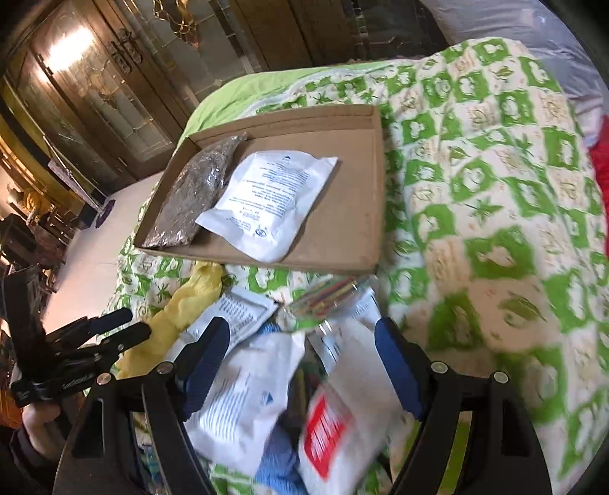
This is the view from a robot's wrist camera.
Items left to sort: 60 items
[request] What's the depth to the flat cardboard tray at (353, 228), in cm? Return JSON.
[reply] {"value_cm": 21.5}
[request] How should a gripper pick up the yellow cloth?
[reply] Pinch a loose fold of the fabric and lift it slowly so it doesn't drag other items along.
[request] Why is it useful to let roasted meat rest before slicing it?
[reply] Resting helps the meat hold on to its juices when it is cut.
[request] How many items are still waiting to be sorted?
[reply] 60 items
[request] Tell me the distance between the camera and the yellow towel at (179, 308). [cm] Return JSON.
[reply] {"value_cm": 20.4}
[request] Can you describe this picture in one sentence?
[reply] Black gripper jaws reach over a patterned bed cover holding a shallow cardboard box with two packets in it, with more packets and cloths lying in front of it.
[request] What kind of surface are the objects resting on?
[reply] A bed with a patterned cover
